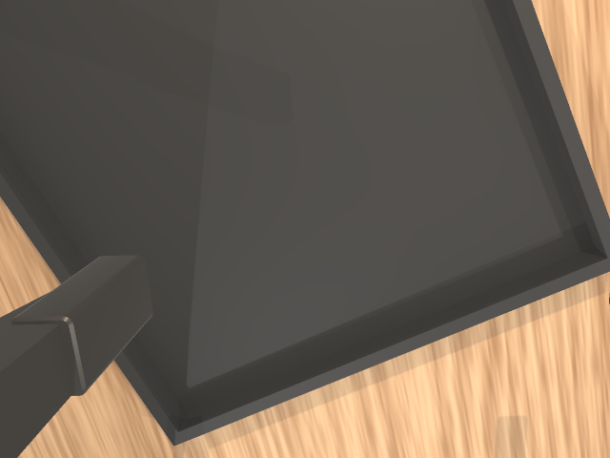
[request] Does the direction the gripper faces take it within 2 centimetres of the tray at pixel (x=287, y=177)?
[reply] no
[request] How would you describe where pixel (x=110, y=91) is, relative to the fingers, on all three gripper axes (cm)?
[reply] Move the gripper 9.4 centimetres to the left, 3.7 centimetres up and 8.6 centimetres forward.
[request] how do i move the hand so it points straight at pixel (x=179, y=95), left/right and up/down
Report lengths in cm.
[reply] Adjust 7.0 centimetres to the left and 3.5 centimetres up.
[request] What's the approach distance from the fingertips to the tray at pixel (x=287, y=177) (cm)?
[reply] Looks like 8.5 centimetres.
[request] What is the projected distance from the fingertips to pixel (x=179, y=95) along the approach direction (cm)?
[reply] Pixel (x=179, y=95) is 8.5 centimetres ahead.
